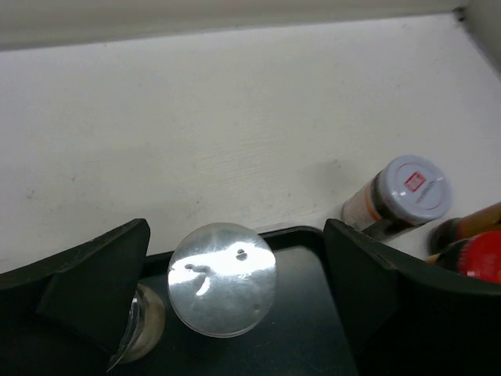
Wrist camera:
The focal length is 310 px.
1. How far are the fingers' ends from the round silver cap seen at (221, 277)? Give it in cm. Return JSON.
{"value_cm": 2.9}
